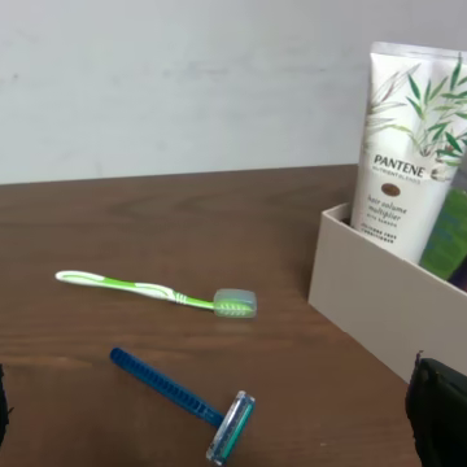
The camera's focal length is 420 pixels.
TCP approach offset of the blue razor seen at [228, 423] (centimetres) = 11.0
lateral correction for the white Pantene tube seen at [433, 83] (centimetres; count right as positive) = +12.9
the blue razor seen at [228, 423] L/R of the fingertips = right
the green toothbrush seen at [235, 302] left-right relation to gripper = right
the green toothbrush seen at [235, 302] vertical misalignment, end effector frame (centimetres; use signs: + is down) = +13.6
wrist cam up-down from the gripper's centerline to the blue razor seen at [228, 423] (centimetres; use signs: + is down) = +14.6
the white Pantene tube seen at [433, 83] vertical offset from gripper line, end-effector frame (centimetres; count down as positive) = -4.6
